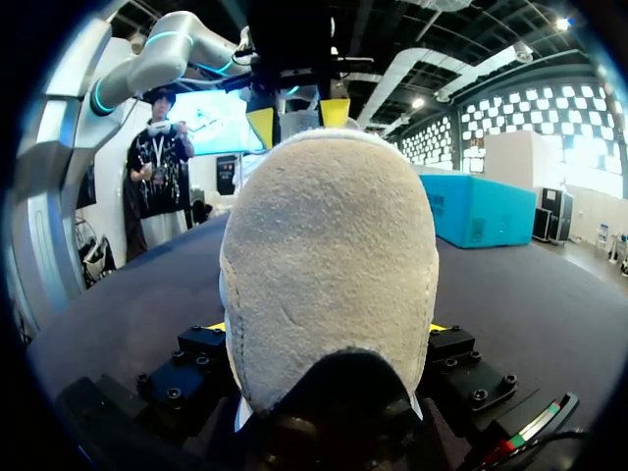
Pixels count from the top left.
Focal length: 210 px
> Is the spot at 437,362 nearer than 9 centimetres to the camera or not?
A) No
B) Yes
B)
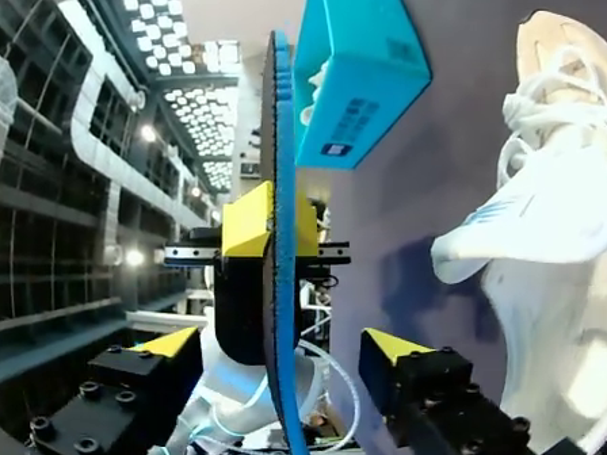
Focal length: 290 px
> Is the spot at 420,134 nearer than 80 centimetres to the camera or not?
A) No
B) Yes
B)
